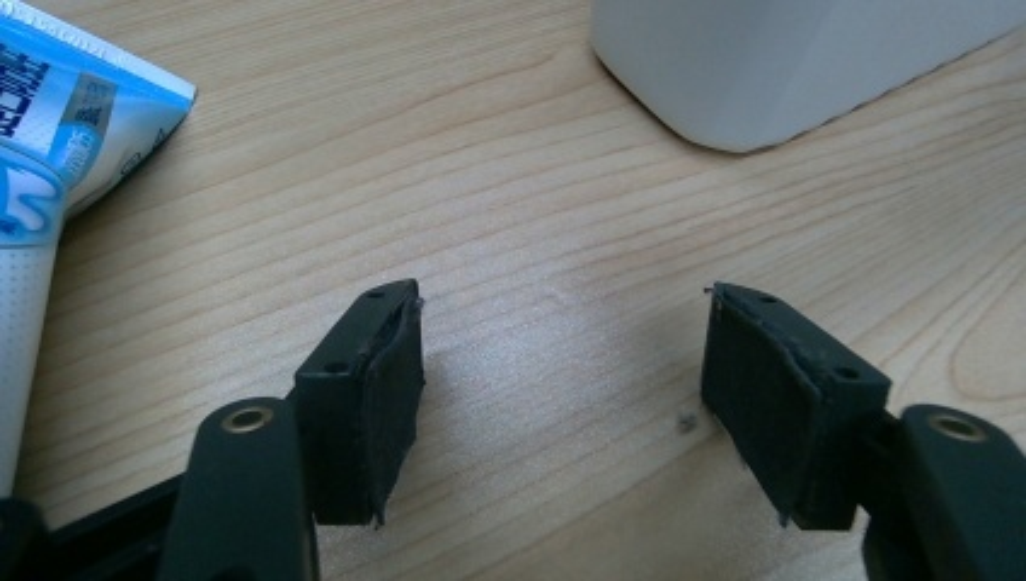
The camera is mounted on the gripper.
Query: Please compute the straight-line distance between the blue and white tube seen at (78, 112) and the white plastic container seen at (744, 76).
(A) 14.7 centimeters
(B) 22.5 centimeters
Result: A
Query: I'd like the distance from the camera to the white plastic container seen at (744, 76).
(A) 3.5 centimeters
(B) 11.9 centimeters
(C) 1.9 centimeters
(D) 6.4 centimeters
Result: B
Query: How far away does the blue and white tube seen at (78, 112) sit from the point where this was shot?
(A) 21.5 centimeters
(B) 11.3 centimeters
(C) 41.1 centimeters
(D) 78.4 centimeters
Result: B
